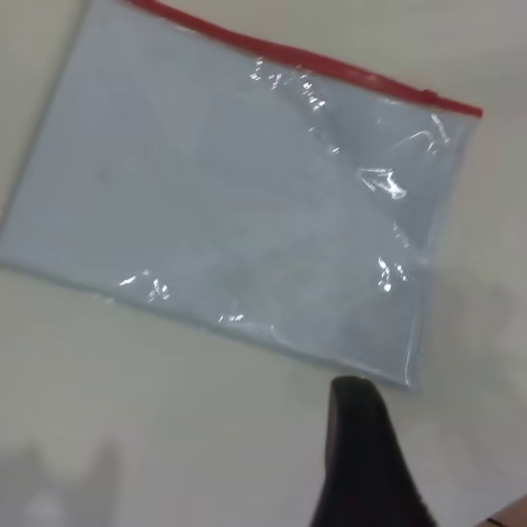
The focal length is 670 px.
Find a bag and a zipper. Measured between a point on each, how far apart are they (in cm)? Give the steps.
Bag: pixel (232, 209), depth ~ 49.5 cm
Zipper: pixel (310, 60), depth ~ 53.8 cm
Gap in the image plane ~ 13.7 cm
Depth gap = 53.8 - 49.5 = 4.3 cm
Distance = sqrt(gap in the image plane**2 + depth gap**2) = sqrt(13.7**2 + 4.3**2) = 14.4 cm
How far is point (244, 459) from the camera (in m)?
0.45
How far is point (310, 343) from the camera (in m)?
0.48
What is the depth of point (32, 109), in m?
0.47
